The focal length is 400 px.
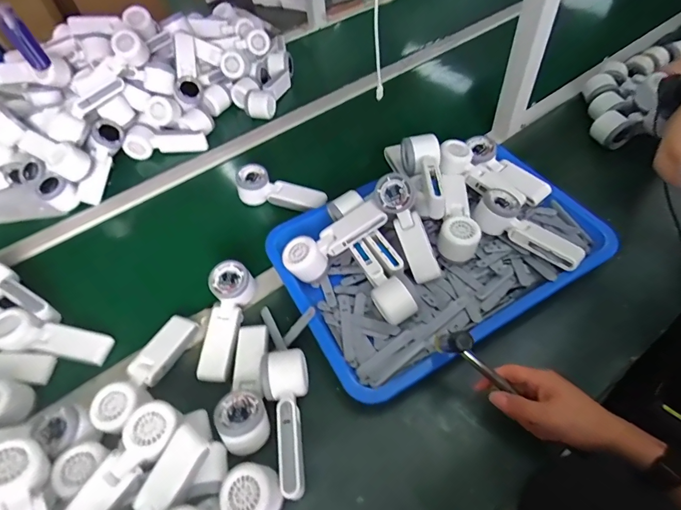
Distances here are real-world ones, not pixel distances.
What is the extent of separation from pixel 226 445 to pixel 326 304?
22.9cm

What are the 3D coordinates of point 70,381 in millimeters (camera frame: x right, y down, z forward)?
(-399, 188, 603)

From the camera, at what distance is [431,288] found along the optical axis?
2.001ft

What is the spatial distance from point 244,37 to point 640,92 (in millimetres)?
896

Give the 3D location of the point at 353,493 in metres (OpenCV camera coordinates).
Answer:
(0.016, 0.278, 0.469)

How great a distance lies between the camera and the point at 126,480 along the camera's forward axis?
0.436 meters

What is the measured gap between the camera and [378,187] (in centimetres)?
59.7

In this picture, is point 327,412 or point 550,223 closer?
point 327,412

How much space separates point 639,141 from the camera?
0.776 m

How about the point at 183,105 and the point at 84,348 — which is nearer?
the point at 84,348

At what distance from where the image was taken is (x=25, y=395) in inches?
21.62

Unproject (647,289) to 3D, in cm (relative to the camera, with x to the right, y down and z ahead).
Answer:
(45.0, 5.0, 57.9)

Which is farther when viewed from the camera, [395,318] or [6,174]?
[6,174]

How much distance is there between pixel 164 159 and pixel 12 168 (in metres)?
0.291

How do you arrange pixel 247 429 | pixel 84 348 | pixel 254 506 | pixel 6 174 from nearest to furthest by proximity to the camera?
pixel 254 506 → pixel 247 429 → pixel 84 348 → pixel 6 174

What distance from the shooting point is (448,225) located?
0.599 m

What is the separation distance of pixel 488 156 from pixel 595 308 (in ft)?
0.991

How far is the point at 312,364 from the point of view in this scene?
550 mm

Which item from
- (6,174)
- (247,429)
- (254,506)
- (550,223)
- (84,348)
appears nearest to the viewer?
(254,506)

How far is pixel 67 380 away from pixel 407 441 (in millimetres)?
500

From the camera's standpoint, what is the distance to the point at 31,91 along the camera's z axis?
2.966 ft

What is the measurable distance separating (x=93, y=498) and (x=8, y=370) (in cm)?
28.9

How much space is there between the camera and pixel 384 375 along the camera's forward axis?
1.756 feet
